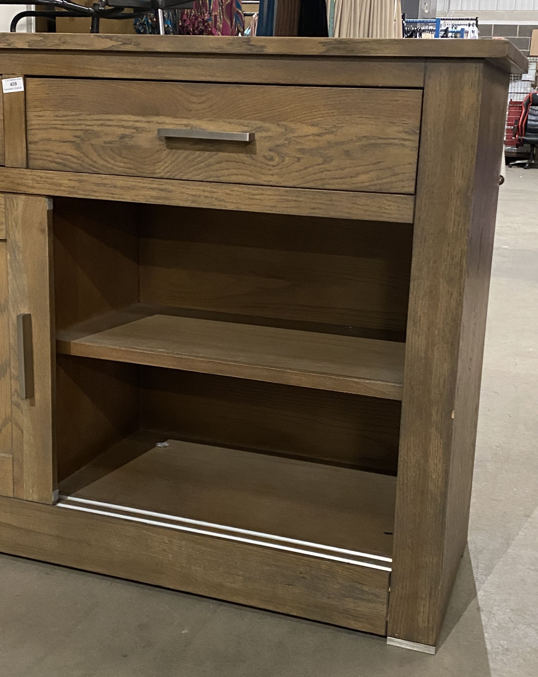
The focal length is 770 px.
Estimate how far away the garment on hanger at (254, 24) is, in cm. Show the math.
Edges: (255, 12), (252, 36)
Actual size ≈ 4.5 cm
Size in pixels = √((255 - 252)² + (36 - 12)²) = 24 px
Distance = focal length × actual size / size in pixels = 770 × 4.5 / 24 = 144.4 cm
